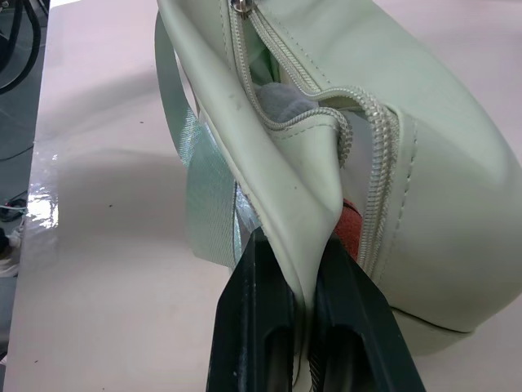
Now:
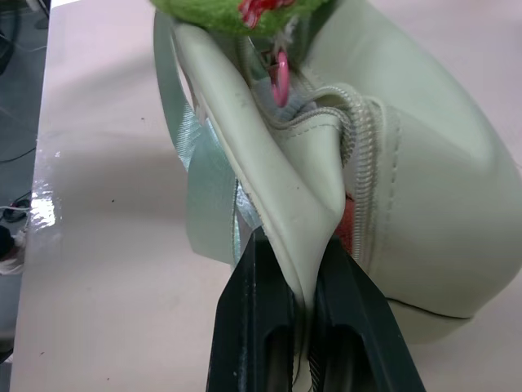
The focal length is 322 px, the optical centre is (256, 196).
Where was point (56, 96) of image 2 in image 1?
[55, 98]
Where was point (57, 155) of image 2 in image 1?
[54, 158]
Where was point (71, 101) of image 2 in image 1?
[69, 103]
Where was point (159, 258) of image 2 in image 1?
[156, 265]
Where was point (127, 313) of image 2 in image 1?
[123, 320]
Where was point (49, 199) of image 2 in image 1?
[46, 203]
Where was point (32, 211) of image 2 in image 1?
[28, 215]
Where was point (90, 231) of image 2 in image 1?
[87, 236]
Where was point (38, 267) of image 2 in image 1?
[33, 272]
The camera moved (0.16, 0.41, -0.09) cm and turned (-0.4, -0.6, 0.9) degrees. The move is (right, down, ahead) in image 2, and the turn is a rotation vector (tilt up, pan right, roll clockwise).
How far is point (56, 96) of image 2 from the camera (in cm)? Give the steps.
In image 1: (55, 98)
Lens distortion: small
With the camera's turn undone = (55, 98) rotated by (0.4, 0.6, -0.9) degrees = (58, 99)
Shift in y = 99 − 96 = 3 px, too small to triangulate
Estimated depth ≈ 38.7 cm
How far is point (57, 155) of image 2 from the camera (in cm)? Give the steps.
In image 1: (54, 158)
Lens distortion: small
With the camera's turn undone = (54, 158) rotated by (0.4, 0.6, -0.9) degrees = (58, 159)
Shift in y = 159 − 155 = 4 px, too small to triangulate
Estimated depth ≈ 31.8 cm
